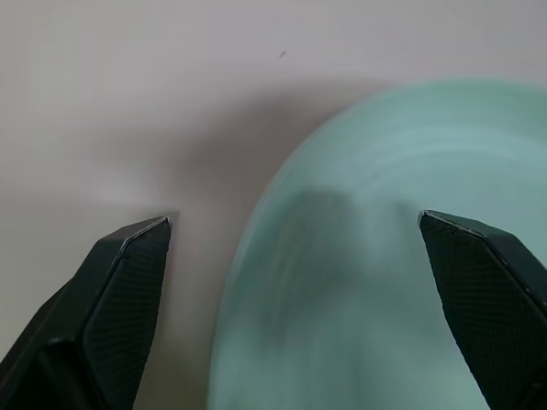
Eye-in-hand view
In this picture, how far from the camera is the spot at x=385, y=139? 12.5 cm
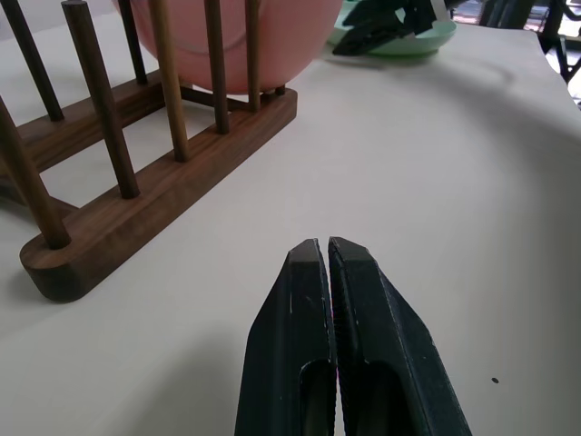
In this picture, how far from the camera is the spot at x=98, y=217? 17.0 cm
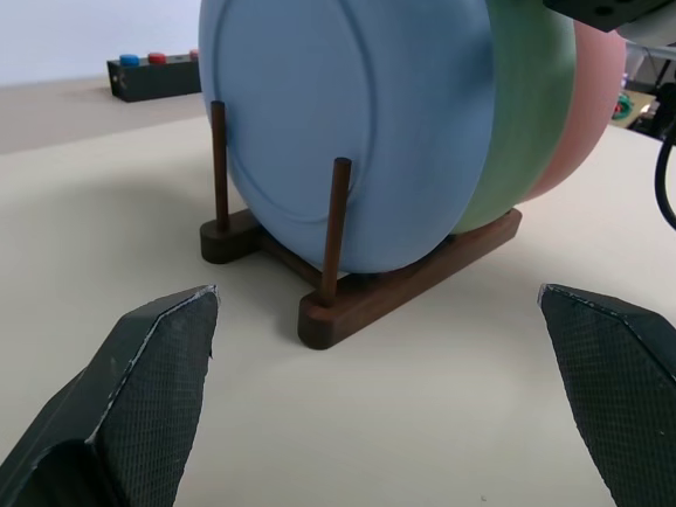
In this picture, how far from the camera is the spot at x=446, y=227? 21.5 cm
